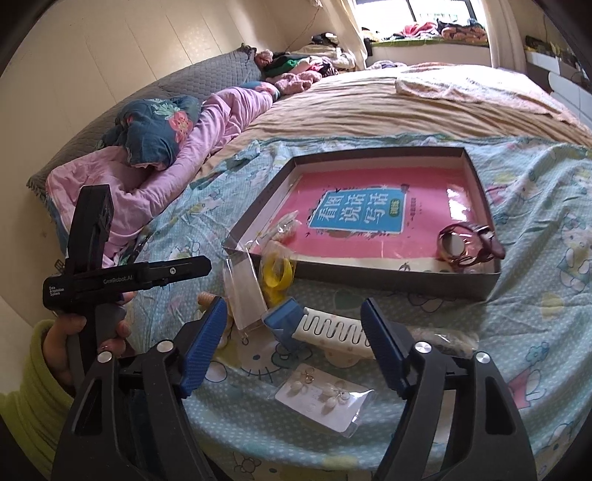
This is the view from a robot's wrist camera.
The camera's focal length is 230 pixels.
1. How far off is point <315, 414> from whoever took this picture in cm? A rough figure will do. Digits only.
13
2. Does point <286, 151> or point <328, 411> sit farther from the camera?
point <286, 151>
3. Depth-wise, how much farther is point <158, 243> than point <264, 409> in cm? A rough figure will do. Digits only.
29
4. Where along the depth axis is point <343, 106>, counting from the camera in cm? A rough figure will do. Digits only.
67
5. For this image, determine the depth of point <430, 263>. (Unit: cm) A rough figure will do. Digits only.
19
